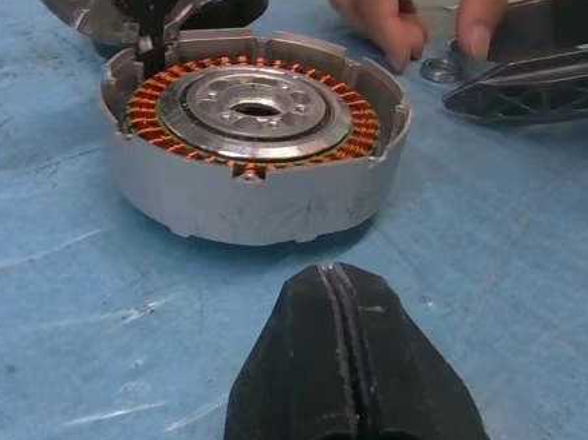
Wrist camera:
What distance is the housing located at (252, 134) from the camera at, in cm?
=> 15.7 centimeters
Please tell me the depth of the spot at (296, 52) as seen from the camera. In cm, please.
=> 19.5 centimeters
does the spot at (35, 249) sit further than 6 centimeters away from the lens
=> yes
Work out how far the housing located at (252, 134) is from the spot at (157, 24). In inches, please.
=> 2.2 inches
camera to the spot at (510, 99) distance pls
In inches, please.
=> 8.6 inches
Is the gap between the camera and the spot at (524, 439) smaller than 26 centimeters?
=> yes
